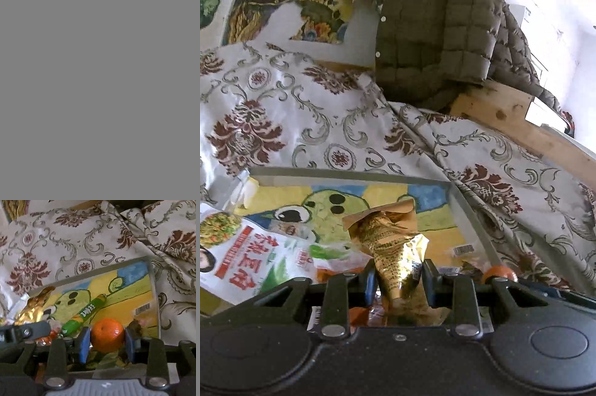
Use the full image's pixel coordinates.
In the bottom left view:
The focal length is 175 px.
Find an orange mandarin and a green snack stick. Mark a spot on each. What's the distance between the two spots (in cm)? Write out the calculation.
Orange mandarin: at (108, 334), depth ≈ 12.8 cm
Green snack stick: at (85, 315), depth ≈ 26.0 cm
Offset across the image ≈ 3.4 cm
Depth offset = 26.0 − 12.8 = 13.2 cm
Total distance = √(offset across the image² + depth offset²) = √(3.4² + 13.2²) = 13.6 cm
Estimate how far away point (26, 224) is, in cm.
66.2
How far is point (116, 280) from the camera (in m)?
0.363
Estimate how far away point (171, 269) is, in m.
0.303
